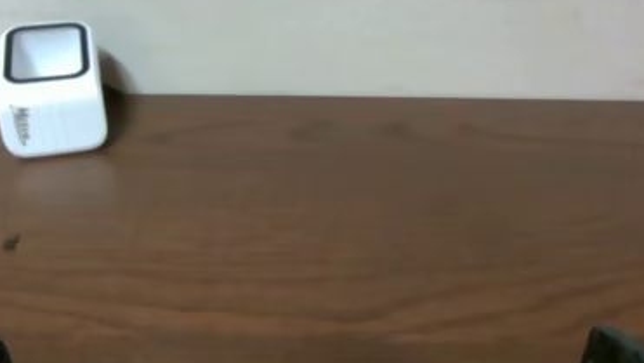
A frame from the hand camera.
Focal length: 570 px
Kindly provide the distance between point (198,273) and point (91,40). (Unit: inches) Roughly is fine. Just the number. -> 11
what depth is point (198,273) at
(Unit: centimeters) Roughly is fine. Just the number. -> 36
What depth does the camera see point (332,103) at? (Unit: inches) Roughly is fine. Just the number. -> 24
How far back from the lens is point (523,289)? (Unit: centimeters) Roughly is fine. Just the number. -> 37
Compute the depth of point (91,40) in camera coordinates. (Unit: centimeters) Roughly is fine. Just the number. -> 50
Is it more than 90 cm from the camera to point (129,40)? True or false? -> False
